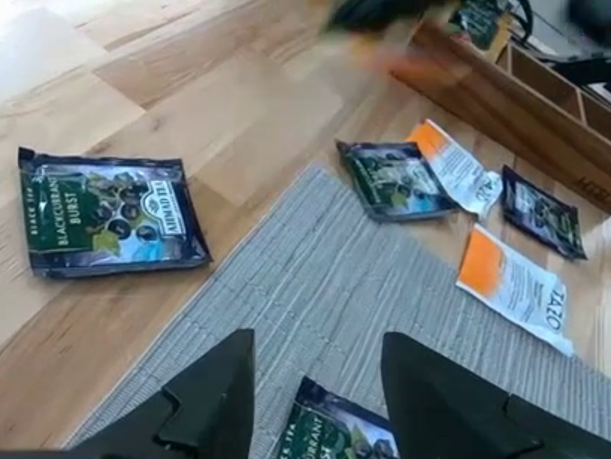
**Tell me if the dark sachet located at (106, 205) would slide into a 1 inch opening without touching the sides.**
No.

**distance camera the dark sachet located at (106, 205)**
214 millimetres.

